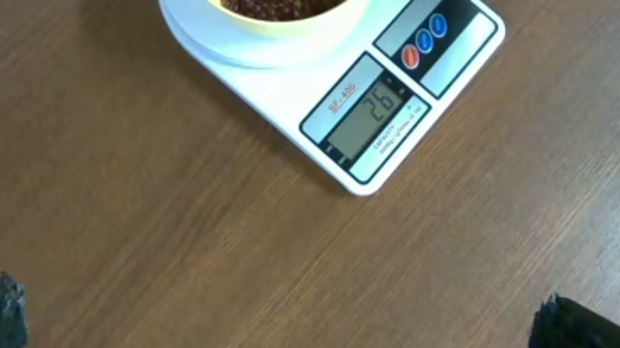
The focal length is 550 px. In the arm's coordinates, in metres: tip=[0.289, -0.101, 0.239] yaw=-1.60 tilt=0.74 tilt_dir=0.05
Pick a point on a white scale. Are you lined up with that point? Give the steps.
White scale: pixel (355, 92)
Going straight down, the gripper lands at: (314, 299)
Error right in the picture ≈ 0.026 m
Error up in the picture ≈ 0.126 m
Picture right, in the arm's axes = (cos(yaw), sin(yaw)) = (cos(-1.60), sin(-1.60)) = (-0.029, -1.000)
Picture up, in the arm's axes = (-sin(yaw), cos(yaw)) = (1.000, -0.029)
Move = error right × picture right + error up × picture up = 0.026 × (-0.029, -1.000) + 0.126 × (1.000, -0.029) = (0.125, -0.030) m
New position = tip + move = (0.289, -0.101) + (0.125, -0.030) = (0.414, -0.131) m
Distance to move = √(0.125² + (-0.030)²) = 0.129 m
Lined up (within 0.02 m)? 0.129 ≥ 0.02, so no
